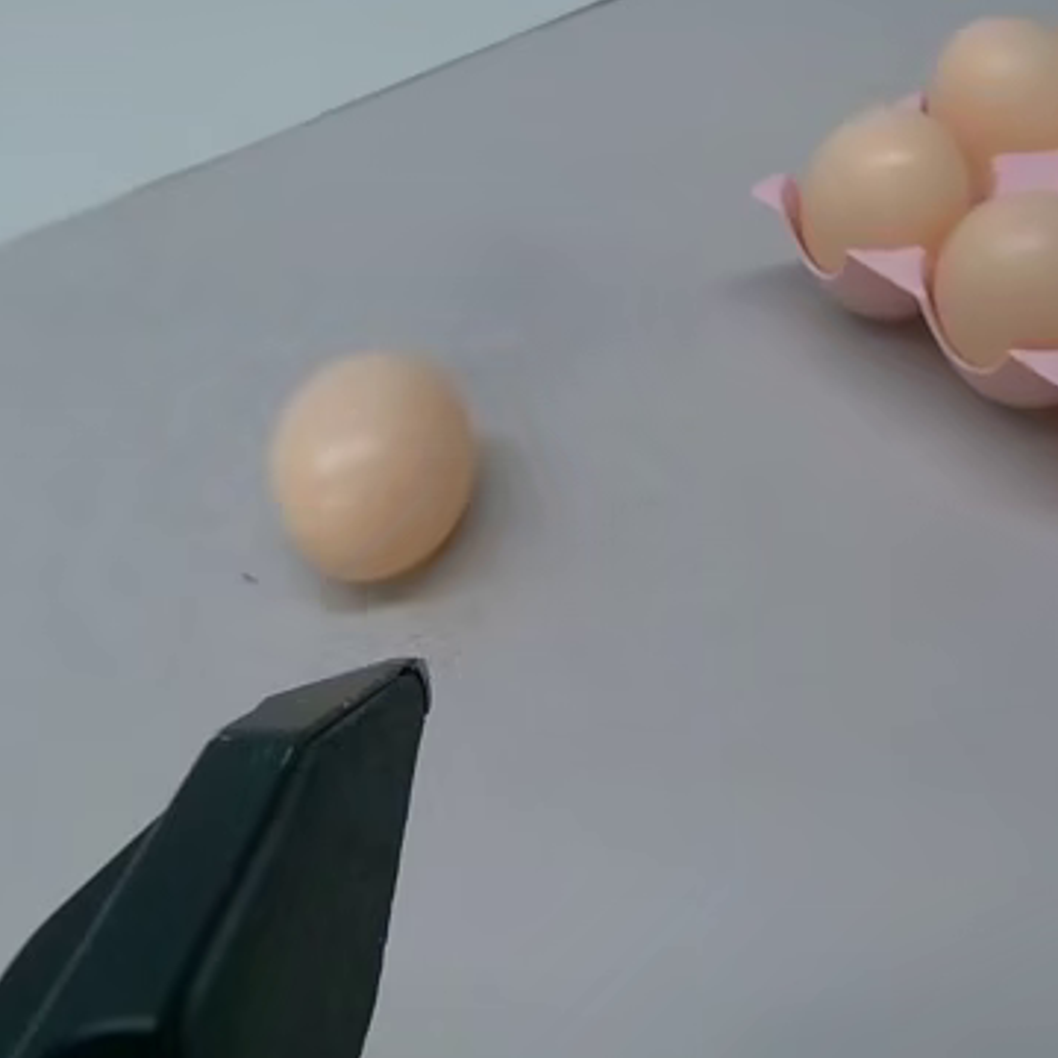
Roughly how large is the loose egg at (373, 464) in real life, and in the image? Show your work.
True size ≈ 4.2 cm
Edge pixels: (335, 360), (413, 569)
Size in the image = √((413 - 335)² + (569 - 360)²) = 223 px
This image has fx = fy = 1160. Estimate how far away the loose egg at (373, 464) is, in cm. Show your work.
Depth = focal length × true size / size in the image = 1160 × 4.2 / 223 = 21.8 cm
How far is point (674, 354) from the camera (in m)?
0.265
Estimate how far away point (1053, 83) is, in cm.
25.8
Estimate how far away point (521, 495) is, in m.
0.241
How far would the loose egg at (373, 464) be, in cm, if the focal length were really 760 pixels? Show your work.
Depth = focal length × true size / size in the image = 760 × 4.2 / 223 = 14.3 cm
